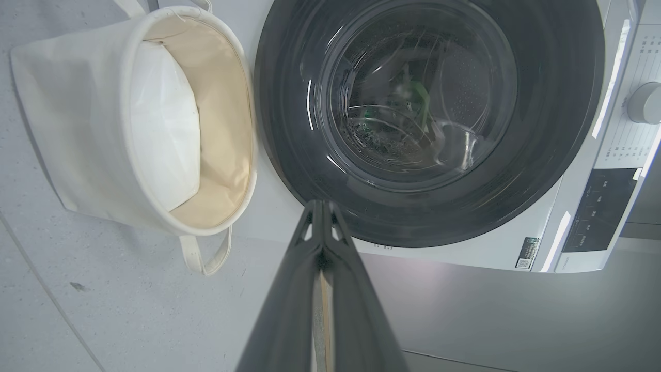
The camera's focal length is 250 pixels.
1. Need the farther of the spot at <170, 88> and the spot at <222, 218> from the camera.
spot at <222, 218>
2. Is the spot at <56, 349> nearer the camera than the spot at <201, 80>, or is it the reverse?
spot at <201, 80>
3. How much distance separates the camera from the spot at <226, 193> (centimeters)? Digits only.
35.9
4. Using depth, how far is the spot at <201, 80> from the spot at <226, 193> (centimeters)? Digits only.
15.1
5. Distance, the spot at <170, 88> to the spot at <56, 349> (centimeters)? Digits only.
43.7
